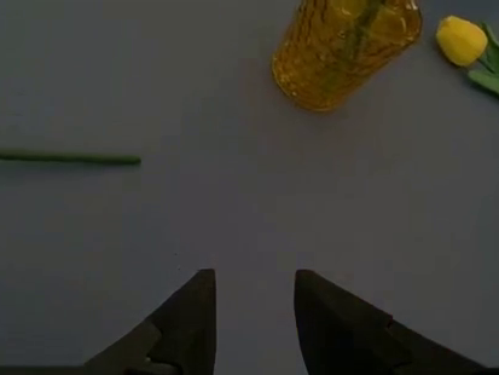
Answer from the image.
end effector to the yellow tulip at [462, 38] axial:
0.30m
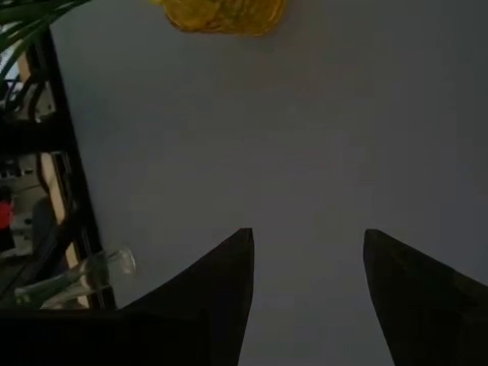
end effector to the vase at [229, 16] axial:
0.15m
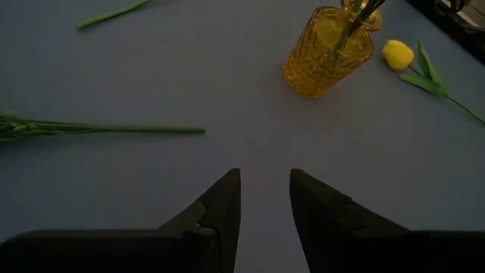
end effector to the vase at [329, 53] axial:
0.16m
